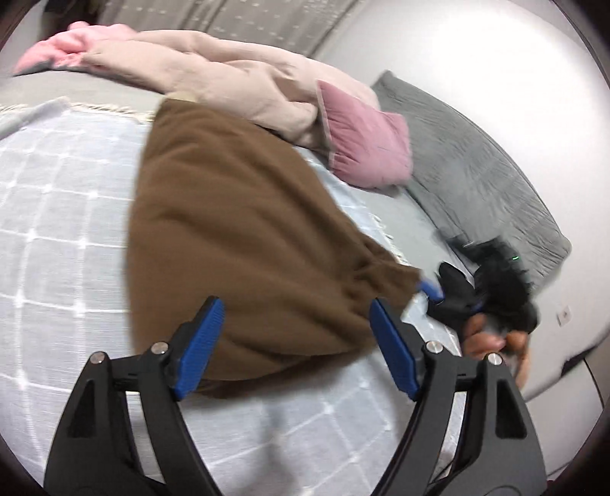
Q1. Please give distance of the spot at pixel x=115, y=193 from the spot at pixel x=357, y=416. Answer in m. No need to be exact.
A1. 0.38 m

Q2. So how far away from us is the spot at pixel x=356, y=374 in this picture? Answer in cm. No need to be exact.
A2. 24 cm

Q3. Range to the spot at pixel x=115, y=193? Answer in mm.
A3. 223 mm

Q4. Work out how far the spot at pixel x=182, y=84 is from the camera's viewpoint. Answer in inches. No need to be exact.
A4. 19 in

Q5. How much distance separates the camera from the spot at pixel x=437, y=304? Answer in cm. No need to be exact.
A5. 25 cm

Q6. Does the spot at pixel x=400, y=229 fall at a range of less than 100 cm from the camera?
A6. yes

